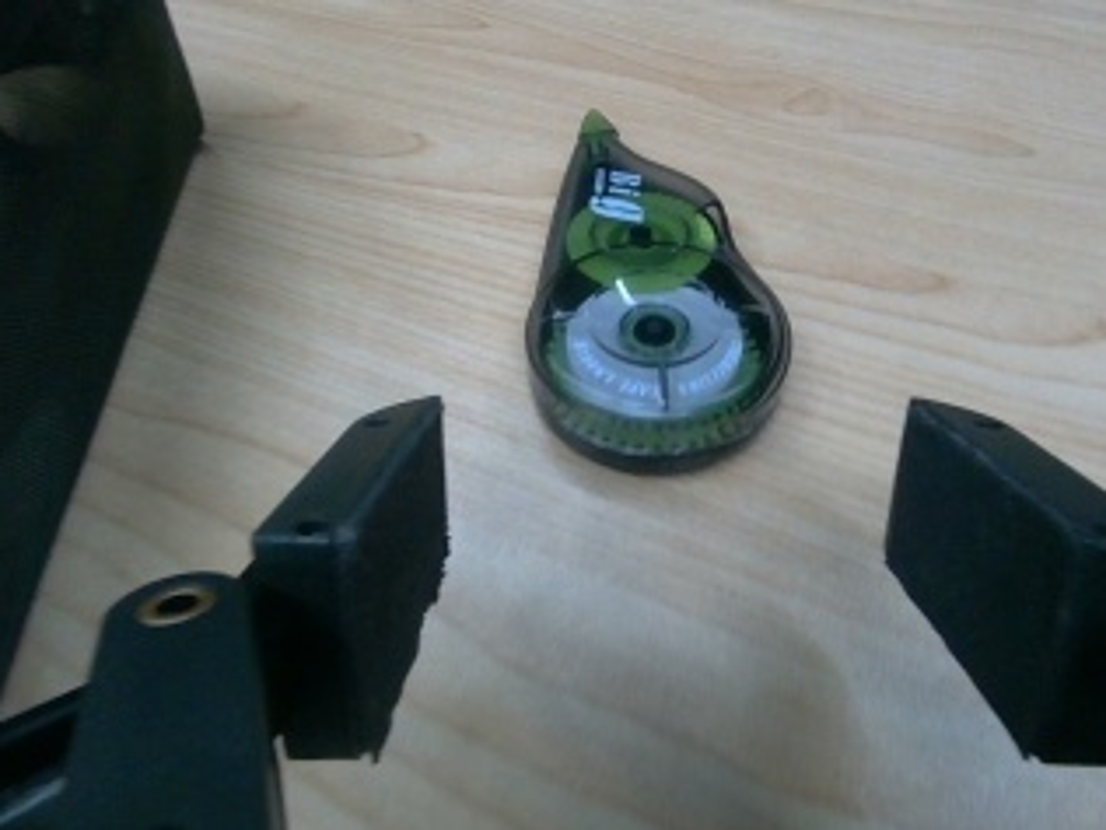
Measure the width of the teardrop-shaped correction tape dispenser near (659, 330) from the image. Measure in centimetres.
5.0 cm

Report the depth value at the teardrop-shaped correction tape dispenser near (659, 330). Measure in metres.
0.140 m

